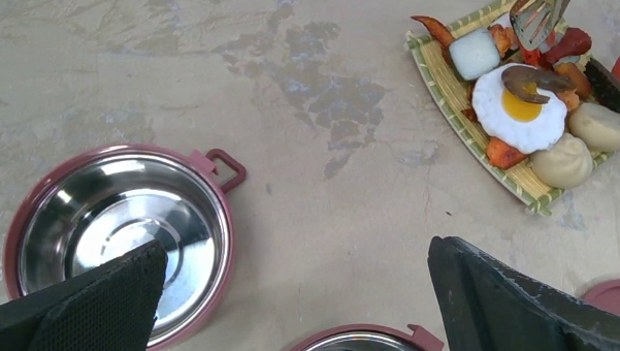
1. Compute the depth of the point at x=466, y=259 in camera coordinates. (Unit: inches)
About 4.6 inches.
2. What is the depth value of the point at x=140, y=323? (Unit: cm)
About 12.5 centimetres.
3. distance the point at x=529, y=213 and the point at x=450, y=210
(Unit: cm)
About 8.4 centimetres.
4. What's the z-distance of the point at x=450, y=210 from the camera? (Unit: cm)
About 41.3 centimetres.
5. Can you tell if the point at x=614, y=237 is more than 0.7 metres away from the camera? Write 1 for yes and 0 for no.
0
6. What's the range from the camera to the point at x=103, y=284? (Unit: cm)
About 10.3 centimetres.
